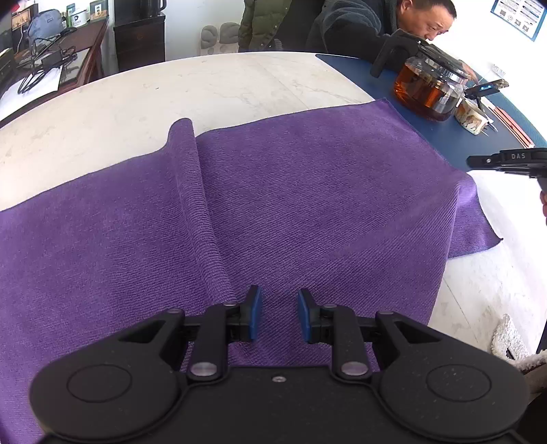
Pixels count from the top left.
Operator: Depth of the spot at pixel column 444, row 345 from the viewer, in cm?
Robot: 6.1 cm
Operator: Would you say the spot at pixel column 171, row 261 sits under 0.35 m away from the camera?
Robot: yes
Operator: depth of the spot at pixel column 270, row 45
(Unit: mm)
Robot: 956 mm
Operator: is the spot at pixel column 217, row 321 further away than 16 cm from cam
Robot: no
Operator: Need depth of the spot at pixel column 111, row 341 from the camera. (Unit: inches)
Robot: 2.4 in
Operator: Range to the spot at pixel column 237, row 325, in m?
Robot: 0.094 m
